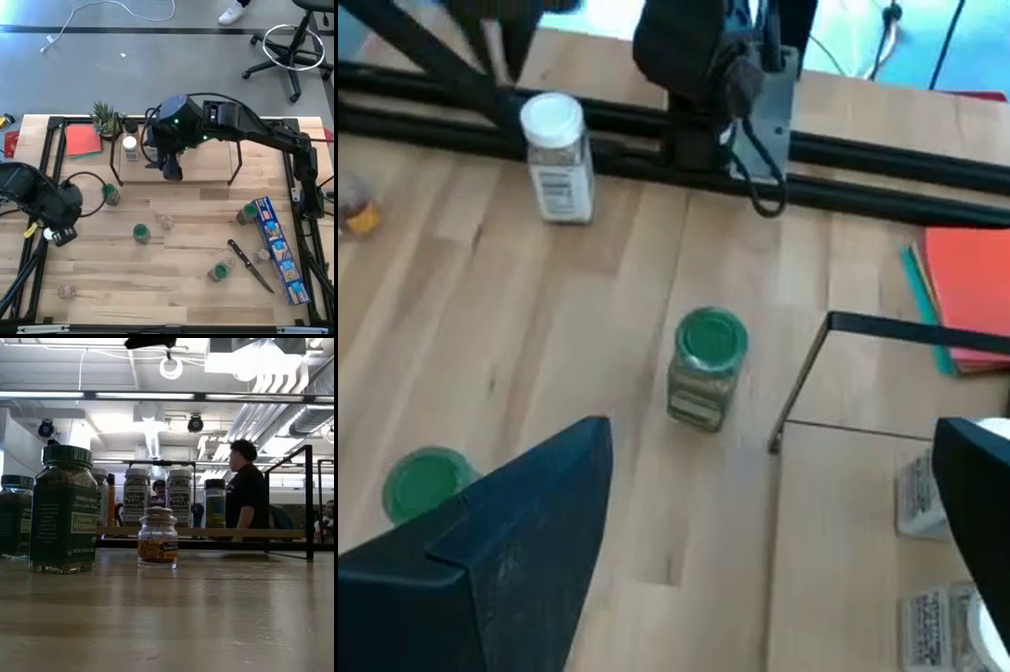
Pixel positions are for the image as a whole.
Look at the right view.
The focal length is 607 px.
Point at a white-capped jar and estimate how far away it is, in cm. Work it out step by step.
Pixel: (555, 159)
Edges: (547, 94), (571, 223)
Size in pixels = √((571 - 547)² + (223 - 94)²) = 131 px
True size ≈ 10.7 cm
Depth = focal length · true size / size in pixels = 607 · 10.7 / 131 = 49.6 cm
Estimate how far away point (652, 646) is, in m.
0.379
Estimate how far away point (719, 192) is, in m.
0.560
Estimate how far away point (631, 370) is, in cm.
46.8
